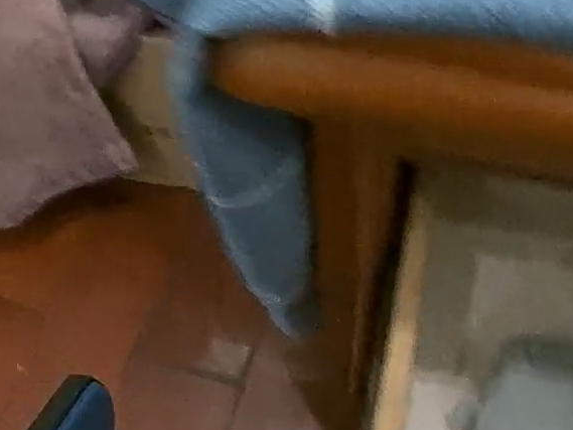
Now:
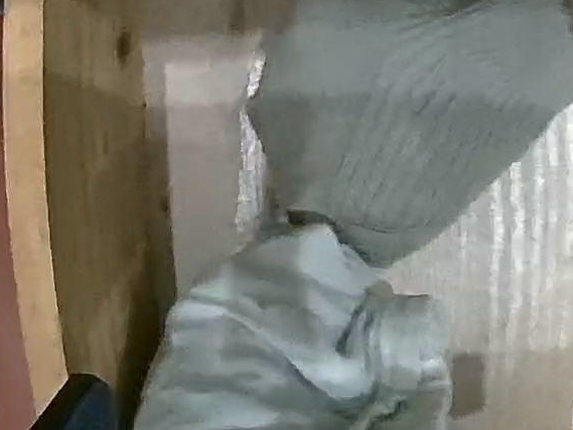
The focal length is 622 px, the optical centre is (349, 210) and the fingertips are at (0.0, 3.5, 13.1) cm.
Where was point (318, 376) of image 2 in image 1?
out of view
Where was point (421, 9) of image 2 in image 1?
[567, 376]
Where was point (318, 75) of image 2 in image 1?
[511, 403]
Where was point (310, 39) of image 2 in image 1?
[510, 384]
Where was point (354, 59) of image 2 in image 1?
[531, 397]
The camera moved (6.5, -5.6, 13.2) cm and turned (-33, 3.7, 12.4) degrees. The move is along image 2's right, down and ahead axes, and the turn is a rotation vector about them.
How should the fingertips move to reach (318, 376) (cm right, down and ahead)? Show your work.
In image 1: out of view, so can't triangulate
Depth ≈ 13.1 cm
Right of the camera = (x - centre x) × depth / focal length = (318 - 349) × 13.1 / 622 = -0.7 cm
Down from the camera = (y - centre y) × depth / focal length = (376 - 210) × 13.1 / 622 = 3.5 cm
Offset = (right, down, depth) - fingertips = (-0.7, 3.5, 13.1) - (0.0, 3.5, 13.1) = (-0.7, 0.0, 0.0) cm
Between the fingers? yes
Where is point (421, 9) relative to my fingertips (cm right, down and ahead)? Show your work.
In image 1: (567, 376)
Lens distortion: too large to triangulate
Depth ≈ 13.6 cm
Right of the camera ≈ 1.6 cm
Down from the camera ≈ -4.6 cm
Offset = (right, down, depth) - fingertips = (1.6, -4.6, 13.6) - (0.0, 3.5, 13.1) = (1.6, -8.1, 0.5) cm
Between the fingers? no
